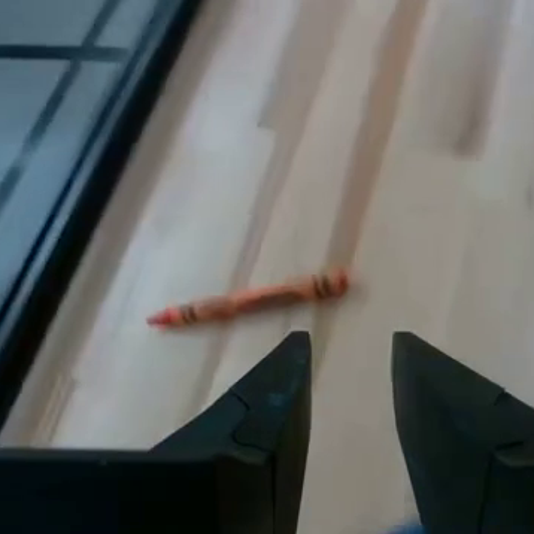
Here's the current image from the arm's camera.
forward gripper travel left to the orange crayon - 4 in
L/R of the orange crayon w.r.t. gripper - left
